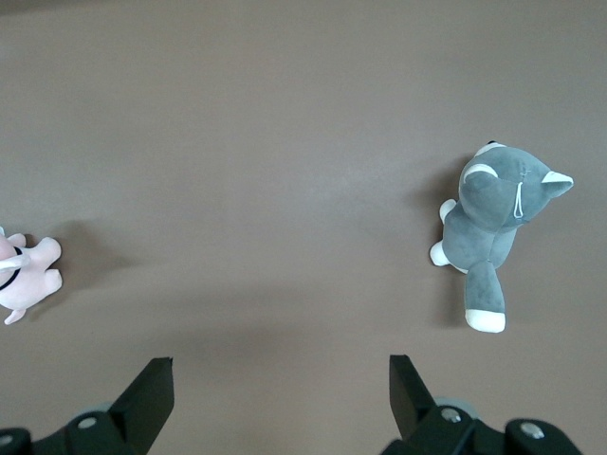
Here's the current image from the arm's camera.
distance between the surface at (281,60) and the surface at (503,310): 0.524 m
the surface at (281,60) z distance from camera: 0.621 m
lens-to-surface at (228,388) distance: 0.628 m
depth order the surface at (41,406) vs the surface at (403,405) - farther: the surface at (41,406)
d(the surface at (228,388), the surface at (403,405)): 0.568 m
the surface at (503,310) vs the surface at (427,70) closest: the surface at (503,310)
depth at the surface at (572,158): 0.618 m
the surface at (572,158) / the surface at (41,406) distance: 1.006 m
